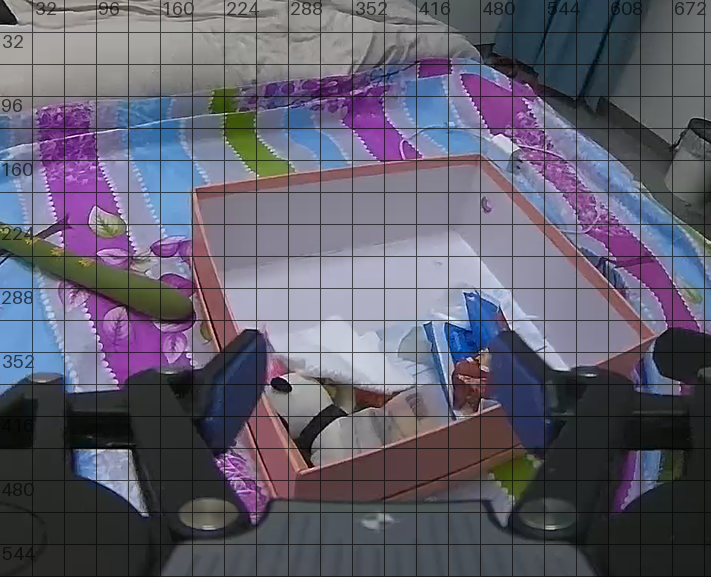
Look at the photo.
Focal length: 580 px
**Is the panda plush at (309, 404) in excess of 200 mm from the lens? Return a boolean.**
true

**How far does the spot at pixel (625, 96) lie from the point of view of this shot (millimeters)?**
2300 mm

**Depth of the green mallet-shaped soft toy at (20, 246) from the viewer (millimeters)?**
558 mm

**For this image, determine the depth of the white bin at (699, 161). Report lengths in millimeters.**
1890 mm

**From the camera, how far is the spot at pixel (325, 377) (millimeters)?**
494 mm

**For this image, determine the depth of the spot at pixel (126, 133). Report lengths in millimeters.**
706 mm

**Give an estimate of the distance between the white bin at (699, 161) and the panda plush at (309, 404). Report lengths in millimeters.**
2045 mm

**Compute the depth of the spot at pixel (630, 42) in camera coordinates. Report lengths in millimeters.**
2139 mm

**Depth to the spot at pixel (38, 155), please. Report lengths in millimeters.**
658 mm

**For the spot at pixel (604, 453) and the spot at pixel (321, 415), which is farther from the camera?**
the spot at pixel (321, 415)

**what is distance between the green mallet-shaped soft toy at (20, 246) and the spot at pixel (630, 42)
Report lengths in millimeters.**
2439 mm

